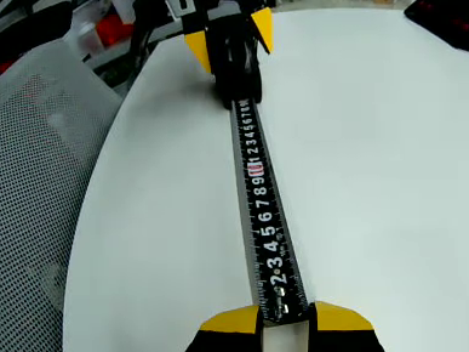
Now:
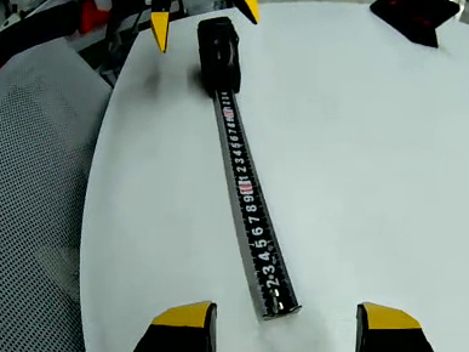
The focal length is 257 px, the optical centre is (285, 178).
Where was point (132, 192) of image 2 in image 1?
[128, 220]
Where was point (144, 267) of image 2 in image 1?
[133, 316]
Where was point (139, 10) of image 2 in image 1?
[163, 23]
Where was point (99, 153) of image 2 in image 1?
[100, 171]
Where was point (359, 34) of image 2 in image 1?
[396, 39]
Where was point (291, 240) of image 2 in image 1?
hidden
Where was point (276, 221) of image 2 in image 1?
[303, 271]
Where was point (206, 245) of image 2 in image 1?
[209, 298]
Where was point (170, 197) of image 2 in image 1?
[169, 230]
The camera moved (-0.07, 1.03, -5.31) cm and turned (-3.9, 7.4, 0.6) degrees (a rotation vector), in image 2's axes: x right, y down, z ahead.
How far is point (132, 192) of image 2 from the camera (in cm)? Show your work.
Match in image 1: (128, 220)
Lens distortion: too large to triangulate
Depth by eye ≈ 20.9 cm
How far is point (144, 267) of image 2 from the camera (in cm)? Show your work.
Match in image 1: (133, 316)
Lens distortion: too large to triangulate
Depth by eye ≈ 16.9 cm
